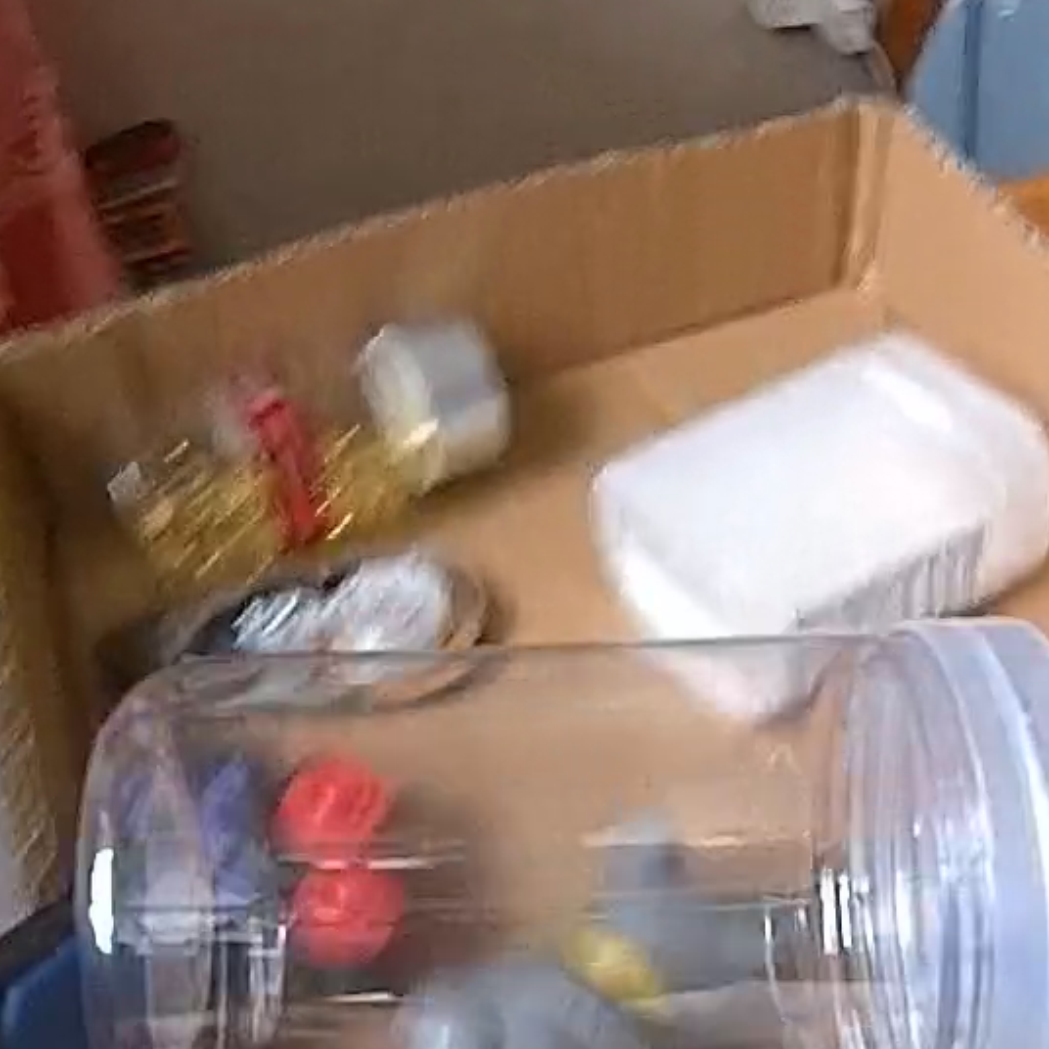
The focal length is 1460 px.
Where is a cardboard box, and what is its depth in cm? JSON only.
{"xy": [638, 290], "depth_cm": 38.7}
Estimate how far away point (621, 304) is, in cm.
38.8
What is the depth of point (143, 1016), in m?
0.107
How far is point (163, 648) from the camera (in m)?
0.314
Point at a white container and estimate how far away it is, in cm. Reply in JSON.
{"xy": [867, 494], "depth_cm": 29.7}
